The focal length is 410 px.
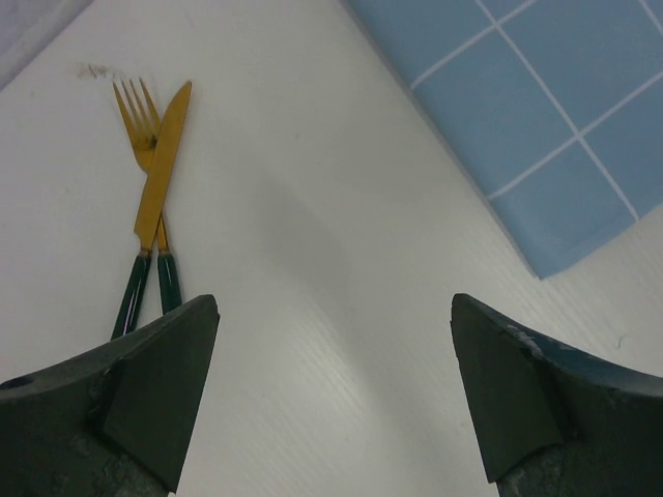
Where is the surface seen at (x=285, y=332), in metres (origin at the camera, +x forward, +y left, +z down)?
(0.270, 0.035, 0.057)

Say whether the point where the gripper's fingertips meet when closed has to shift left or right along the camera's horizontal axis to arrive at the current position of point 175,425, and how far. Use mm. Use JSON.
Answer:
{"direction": "left", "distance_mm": 42}

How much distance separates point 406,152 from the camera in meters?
0.26

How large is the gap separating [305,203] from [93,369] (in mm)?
192

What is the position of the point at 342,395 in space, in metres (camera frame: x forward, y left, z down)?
(0.271, -0.003, 0.099)

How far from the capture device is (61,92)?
0.876 ft

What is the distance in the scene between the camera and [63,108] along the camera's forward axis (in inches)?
10.54

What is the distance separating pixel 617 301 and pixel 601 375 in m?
0.22

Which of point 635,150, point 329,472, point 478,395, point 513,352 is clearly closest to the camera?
point 513,352

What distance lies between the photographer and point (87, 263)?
27.4 centimetres

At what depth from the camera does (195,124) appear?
0.864ft

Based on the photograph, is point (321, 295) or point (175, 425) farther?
point (321, 295)

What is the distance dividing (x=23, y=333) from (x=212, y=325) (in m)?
0.23

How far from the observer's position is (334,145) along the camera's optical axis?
10.21 inches

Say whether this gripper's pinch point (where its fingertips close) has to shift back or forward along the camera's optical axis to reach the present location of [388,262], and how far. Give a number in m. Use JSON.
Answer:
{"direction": "forward", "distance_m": 0.114}

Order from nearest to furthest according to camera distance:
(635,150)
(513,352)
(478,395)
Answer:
(513,352)
(478,395)
(635,150)

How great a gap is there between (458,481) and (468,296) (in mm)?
200

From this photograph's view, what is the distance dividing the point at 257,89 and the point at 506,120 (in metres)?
0.16

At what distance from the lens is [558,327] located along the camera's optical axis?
0.26m

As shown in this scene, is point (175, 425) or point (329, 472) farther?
point (329, 472)

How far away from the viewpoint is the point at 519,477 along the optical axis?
0.305ft

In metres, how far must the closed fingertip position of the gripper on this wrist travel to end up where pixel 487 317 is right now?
0.06

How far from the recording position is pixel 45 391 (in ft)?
0.21

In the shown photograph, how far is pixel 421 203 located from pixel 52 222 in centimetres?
24.9

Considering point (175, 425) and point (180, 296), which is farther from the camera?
point (180, 296)

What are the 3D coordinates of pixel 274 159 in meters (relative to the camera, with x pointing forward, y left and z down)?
(0.262, 0.041, -0.057)

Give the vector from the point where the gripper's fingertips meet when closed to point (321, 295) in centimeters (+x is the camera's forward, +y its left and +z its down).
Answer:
(11.8, 0.8, 1.2)
